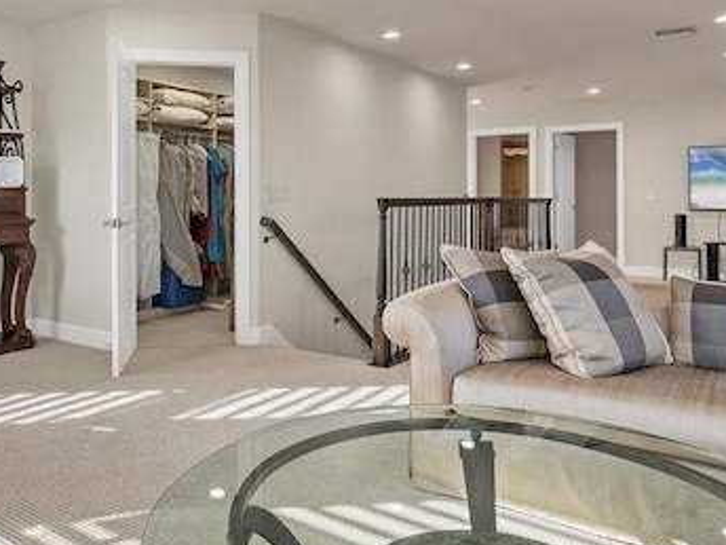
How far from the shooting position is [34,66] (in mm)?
4794

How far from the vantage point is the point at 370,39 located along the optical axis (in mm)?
5457

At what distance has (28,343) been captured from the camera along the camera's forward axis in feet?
14.6

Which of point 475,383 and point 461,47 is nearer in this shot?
point 475,383

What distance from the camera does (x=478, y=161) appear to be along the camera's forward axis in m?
10.6

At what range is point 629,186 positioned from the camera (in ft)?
30.4

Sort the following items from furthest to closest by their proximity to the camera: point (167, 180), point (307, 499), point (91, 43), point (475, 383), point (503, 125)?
point (503, 125)
point (167, 180)
point (91, 43)
point (475, 383)
point (307, 499)

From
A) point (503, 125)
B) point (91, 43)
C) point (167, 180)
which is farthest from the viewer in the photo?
point (503, 125)

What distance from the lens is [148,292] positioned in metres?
5.66

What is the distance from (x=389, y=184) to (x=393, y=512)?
4935 millimetres

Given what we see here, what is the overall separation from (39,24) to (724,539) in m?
5.08

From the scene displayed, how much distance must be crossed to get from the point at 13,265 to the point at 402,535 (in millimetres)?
4046

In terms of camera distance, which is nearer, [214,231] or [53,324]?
[53,324]

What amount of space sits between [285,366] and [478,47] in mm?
3389

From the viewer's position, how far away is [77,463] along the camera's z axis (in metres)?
2.53

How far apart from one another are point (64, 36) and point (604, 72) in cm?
528

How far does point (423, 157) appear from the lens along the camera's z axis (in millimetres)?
6833

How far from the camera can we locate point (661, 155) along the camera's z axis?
902 centimetres

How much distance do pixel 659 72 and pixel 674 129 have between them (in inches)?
72.9

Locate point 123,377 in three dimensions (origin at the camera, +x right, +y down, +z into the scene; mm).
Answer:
(-1426, 618, 3822)

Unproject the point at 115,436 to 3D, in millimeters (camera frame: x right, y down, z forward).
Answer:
(-1096, 719, 2844)

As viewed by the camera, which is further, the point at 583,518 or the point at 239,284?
the point at 239,284

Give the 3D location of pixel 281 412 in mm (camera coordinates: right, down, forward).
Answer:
(-409, 681, 3258)
